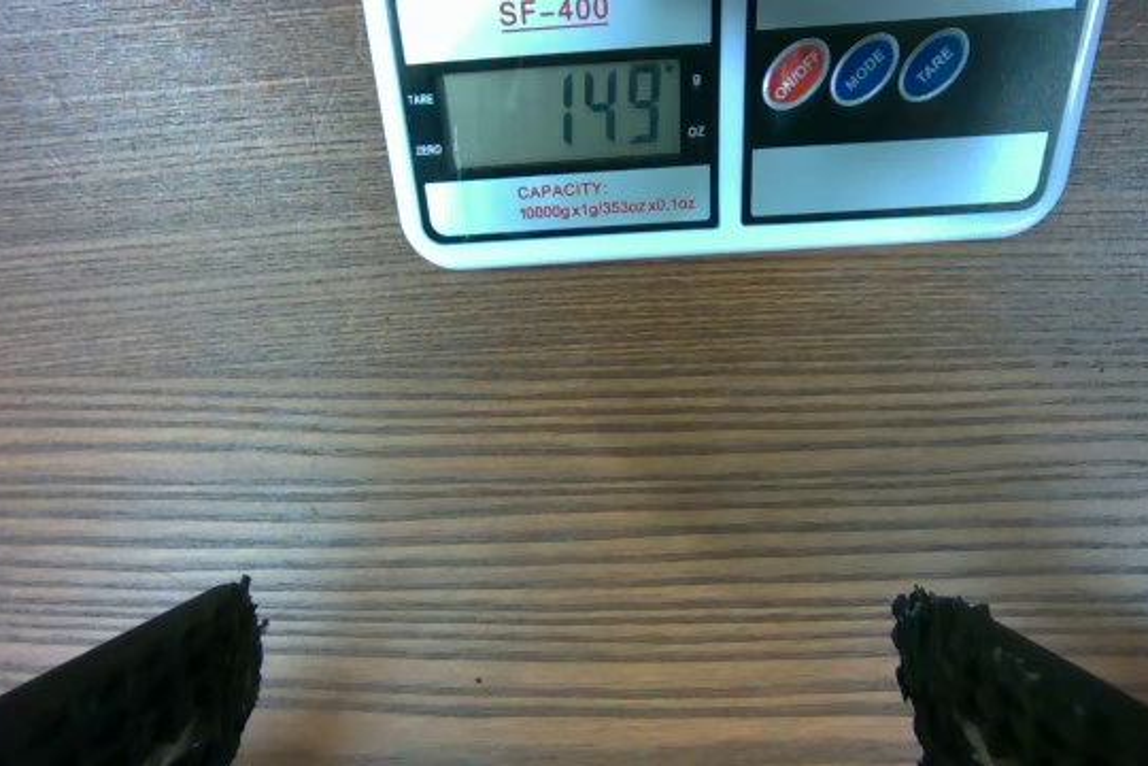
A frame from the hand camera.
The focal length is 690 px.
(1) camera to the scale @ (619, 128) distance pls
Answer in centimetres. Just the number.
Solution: 15.1
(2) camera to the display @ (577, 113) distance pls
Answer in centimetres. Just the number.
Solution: 15.0
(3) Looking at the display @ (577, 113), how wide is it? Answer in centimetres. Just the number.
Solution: 2.0
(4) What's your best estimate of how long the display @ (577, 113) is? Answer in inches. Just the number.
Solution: 2.0
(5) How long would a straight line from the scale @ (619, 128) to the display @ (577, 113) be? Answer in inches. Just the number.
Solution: 0.4
